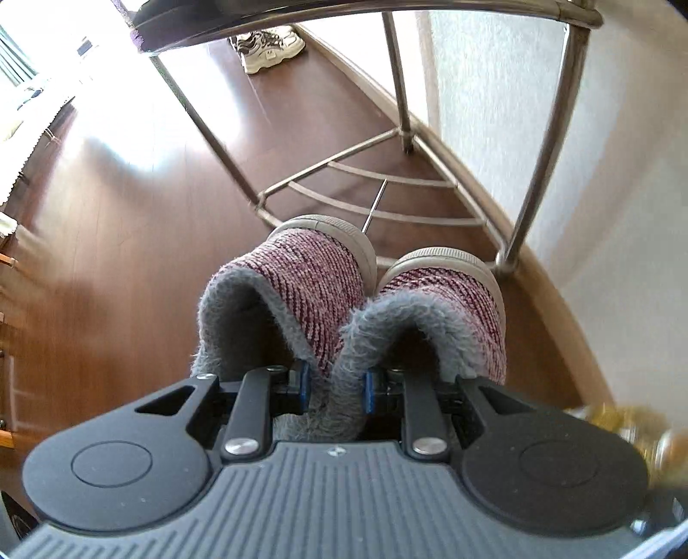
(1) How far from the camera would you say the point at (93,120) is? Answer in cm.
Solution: 136.8 cm.
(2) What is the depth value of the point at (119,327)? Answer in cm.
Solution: 65.7 cm.
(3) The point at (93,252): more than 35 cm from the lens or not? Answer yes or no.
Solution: Yes.
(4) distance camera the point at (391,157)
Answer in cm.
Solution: 61.4 cm.
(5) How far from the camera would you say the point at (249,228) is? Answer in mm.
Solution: 647 mm.
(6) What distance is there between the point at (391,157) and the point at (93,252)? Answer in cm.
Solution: 91.9 cm.
